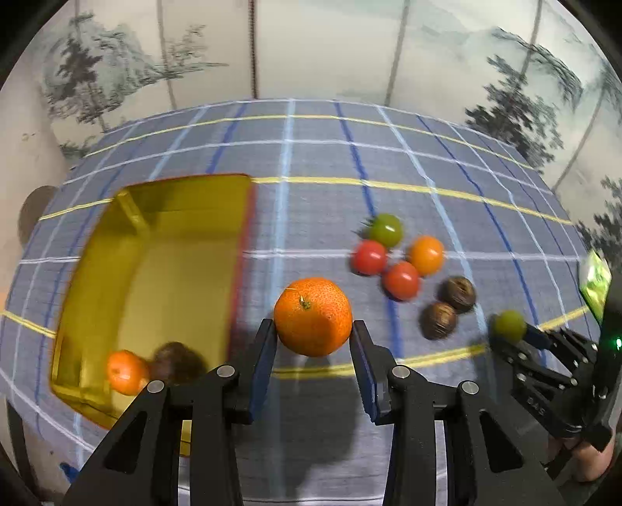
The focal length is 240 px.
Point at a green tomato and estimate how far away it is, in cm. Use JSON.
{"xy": [385, 227], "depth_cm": 21.0}
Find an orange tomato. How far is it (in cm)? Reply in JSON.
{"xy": [128, 373], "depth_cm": 12.7}
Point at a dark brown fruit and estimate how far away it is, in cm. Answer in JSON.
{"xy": [458, 294], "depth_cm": 18.6}
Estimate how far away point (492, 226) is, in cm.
27.2
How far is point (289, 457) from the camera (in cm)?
13.0
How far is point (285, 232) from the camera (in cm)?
23.9
